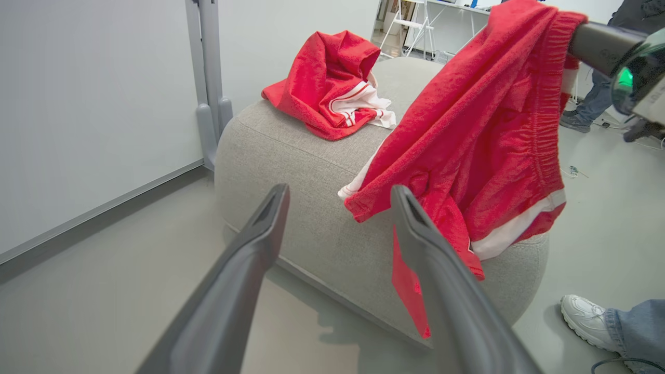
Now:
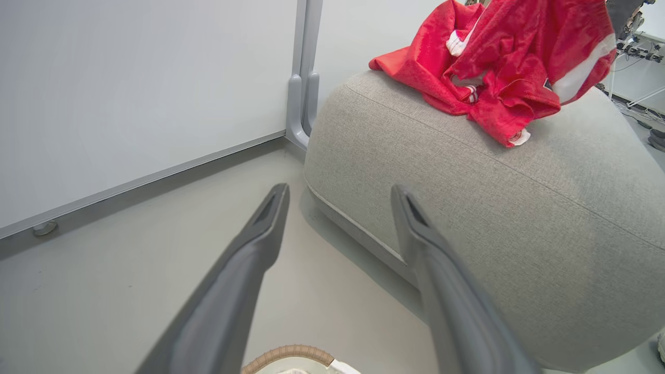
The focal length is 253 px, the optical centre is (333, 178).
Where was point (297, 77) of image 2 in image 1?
[205, 106]
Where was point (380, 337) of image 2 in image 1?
[305, 356]
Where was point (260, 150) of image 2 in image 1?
[180, 182]
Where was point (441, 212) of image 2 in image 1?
[331, 232]
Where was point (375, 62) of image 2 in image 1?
[264, 93]
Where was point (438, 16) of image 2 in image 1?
[310, 48]
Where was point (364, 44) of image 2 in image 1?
[276, 65]
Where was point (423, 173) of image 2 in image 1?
[310, 199]
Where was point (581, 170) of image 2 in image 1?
hidden
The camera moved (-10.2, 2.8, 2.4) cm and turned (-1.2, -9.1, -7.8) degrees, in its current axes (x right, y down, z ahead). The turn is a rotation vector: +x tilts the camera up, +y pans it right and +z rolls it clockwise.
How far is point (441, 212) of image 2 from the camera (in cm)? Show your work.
Match in image 1: (331, 232)
Lens distortion: small
Corrected for the turn = (331, 232) rotated by (1.2, 9.1, 7.8) degrees = (364, 229)
Shift in x = 364 - 441 = -77 px
Pixels from centre = 364 - 333 = 31 px
Depth = (focal length * move right - pixels from centre * move ahead) / shift = (253 * (-10.2) - 31 * 2.4) / (-77) = (-2580.6 - 74.4) / (-77) = -2655 / (-77) = 34.5 cm
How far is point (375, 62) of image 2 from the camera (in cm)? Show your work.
Match in image 1: (264, 93)
Lens distortion: small
Corrected for the turn = (264, 93) rotated by (1.2, 9.1, 7.8) degrees = (317, 84)
Shift in x = 317 - 375 = -58 px
Pixels from centre = 317 - 333 = -16 px
Depth = (focal length * move right - pixels from centre * move ahead) / shift = (253 * (-10.2) - (-16) * 2.4) / (-58) = (-2580.6 - (-38.4)) / (-58) = -2542.2 / (-58) = 43.8 cm
